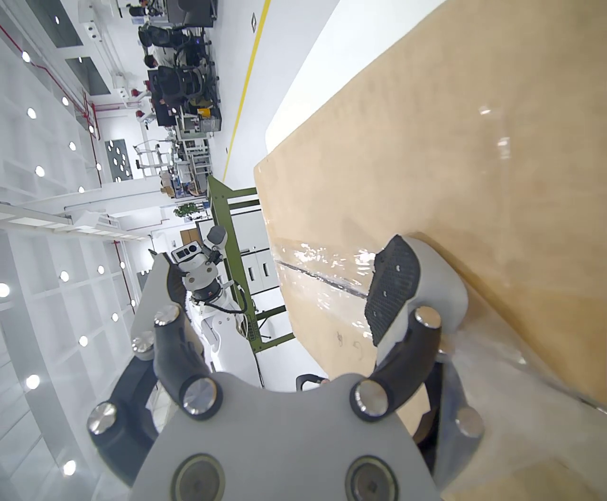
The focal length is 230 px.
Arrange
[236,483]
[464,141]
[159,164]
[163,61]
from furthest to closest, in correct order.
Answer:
[159,164]
[163,61]
[464,141]
[236,483]

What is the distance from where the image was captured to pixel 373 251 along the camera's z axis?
12.3 centimetres

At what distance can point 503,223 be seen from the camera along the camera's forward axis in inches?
2.41

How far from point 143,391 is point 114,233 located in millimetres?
6818

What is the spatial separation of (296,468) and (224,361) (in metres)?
0.516

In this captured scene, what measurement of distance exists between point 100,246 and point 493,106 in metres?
7.322

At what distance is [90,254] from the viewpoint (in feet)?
16.555

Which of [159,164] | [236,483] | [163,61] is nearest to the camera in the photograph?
[236,483]

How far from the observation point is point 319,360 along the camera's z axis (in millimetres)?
251

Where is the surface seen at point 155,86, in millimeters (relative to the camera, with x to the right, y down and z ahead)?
(-2153, -2362, 3298)

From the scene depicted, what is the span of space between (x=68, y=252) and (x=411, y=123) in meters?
6.487

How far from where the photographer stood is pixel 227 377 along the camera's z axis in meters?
0.063

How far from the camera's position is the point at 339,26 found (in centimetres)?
29.1

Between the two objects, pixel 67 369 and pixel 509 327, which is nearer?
pixel 509 327

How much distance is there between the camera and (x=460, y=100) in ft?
0.207

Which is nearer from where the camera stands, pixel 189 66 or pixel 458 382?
pixel 458 382

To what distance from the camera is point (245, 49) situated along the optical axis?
7.630 ft

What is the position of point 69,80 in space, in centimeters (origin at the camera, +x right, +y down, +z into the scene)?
(-504.7, -358.3, 450.8)

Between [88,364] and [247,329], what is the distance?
5419 mm

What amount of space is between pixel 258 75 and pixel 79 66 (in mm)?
5431

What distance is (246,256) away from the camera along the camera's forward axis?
1964mm

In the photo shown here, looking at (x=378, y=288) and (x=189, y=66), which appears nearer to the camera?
(x=378, y=288)

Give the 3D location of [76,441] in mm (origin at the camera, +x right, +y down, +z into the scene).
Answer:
(-3601, 3300, 3214)
